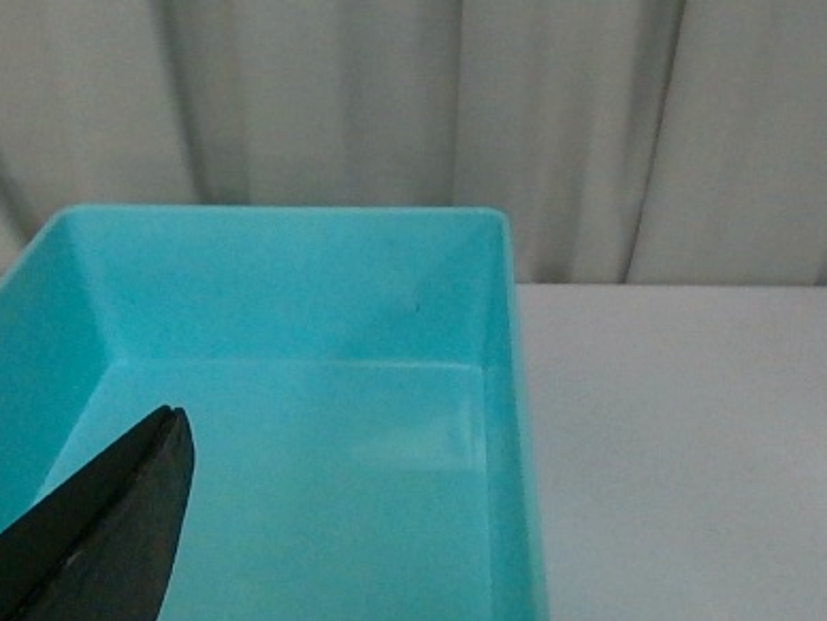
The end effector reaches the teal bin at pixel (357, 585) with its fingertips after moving 1.8 inches to the left, 9.8 inches down and 6.6 inches forward.
